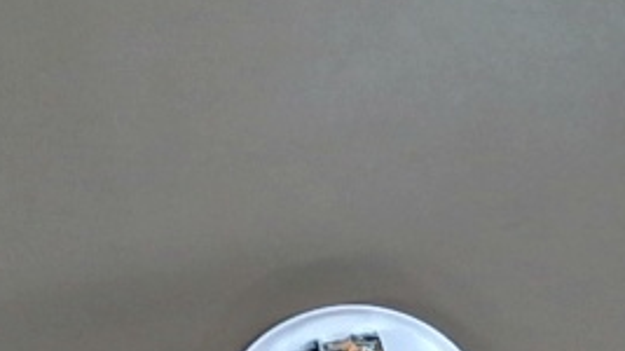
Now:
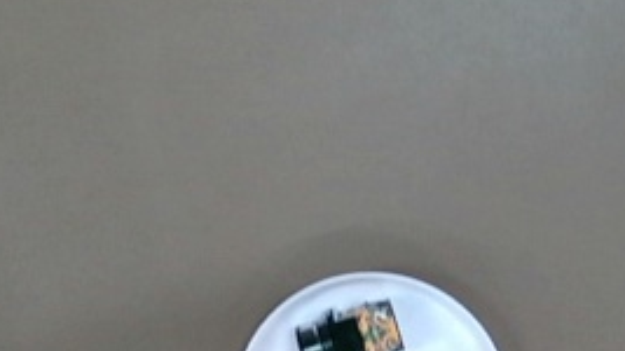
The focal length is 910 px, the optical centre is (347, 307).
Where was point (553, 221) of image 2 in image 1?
[550, 258]
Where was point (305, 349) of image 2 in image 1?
out of view
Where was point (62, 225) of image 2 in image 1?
[32, 240]
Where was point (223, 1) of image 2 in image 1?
[217, 11]
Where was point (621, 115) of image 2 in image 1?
[624, 153]
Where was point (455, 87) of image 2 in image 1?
[456, 115]
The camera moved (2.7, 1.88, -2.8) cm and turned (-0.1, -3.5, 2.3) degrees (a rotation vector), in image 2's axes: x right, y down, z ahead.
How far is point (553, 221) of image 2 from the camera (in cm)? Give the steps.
Same point in image 1: (550, 258)
Lens distortion: small
With the camera's turn undone = (550, 258) rotated by (0.1, 3.5, -2.3) degrees = (607, 246)
Disparity in x = 607 − 553 = 54 px
Pixels from centre = 607 − 347 = 260 px
Depth = (focal length × move right − pixels from centre × move ahead) / disparity = (910 × 2.7 − 260 × (-2.8)) / 54 = (2457 − (-728)) / 54 = 3185 / 54 = 59.0 cm
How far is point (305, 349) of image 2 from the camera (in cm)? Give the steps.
Same point in image 1: out of view, so can't triangulate
Depth by eye ≈ 59.7 cm
